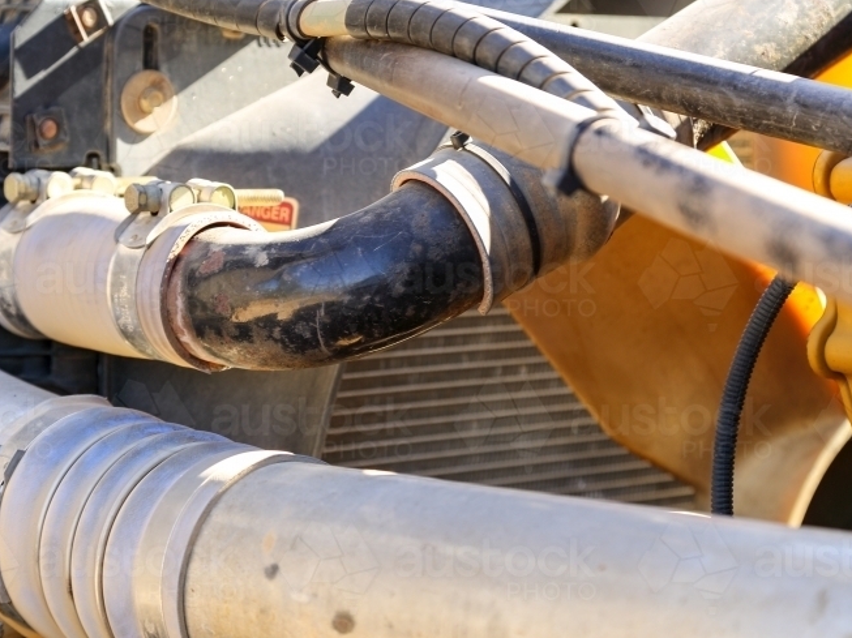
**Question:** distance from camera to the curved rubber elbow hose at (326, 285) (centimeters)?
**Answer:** 136cm.

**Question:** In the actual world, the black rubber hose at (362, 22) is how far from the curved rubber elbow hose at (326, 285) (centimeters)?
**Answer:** 18cm.

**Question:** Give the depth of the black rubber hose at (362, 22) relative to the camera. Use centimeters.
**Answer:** 141cm.

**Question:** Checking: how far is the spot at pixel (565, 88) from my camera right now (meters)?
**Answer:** 1.28m.

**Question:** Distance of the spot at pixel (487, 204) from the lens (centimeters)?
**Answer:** 135cm.

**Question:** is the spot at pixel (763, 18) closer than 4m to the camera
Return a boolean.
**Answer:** True

